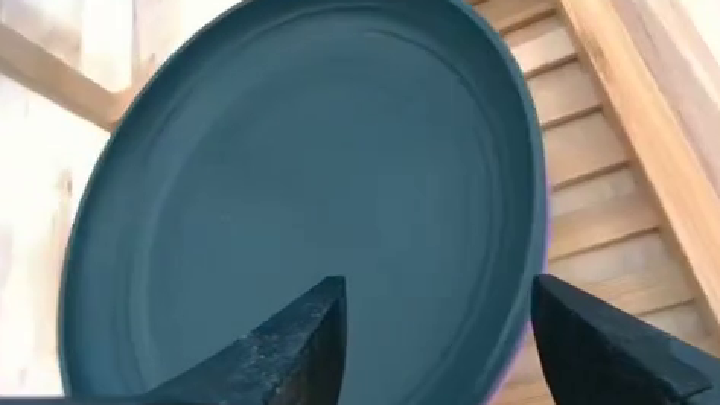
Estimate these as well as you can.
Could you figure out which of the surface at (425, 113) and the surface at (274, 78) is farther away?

the surface at (274, 78)

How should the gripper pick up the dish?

Pinch its rim gently and keep it level.

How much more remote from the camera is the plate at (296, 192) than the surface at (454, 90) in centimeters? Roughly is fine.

approx. 3 centimeters

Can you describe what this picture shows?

A dark teal round plate with a raised rim is seen close up, with two dark gripper fingers at the bottom and light wooden slats behind it.

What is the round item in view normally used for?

It looks like a plate, which is normally used for serving or holding food.

